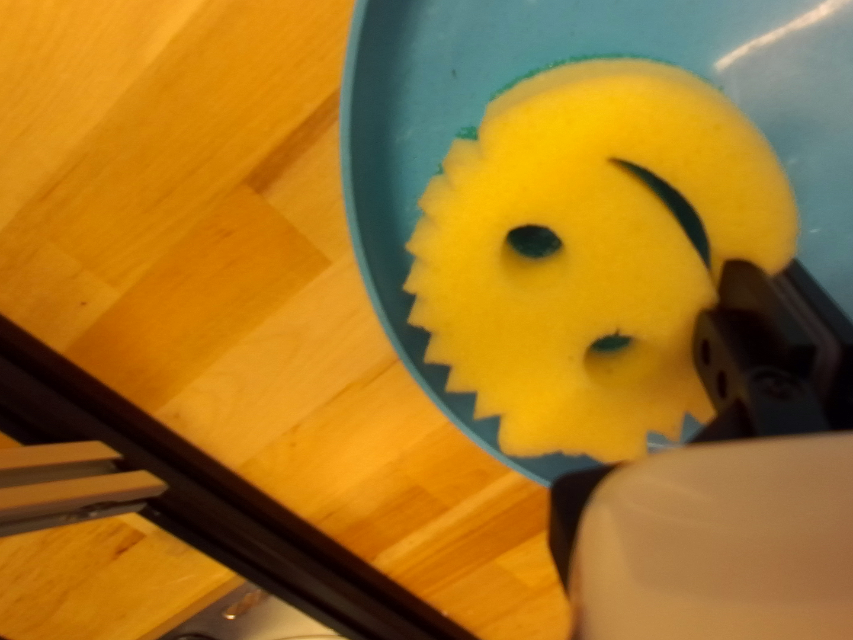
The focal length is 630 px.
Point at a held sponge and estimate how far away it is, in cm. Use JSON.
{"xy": [583, 273], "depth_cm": 15.2}
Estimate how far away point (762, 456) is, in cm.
7.7
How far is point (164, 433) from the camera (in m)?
0.22
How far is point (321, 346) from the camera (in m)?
0.21
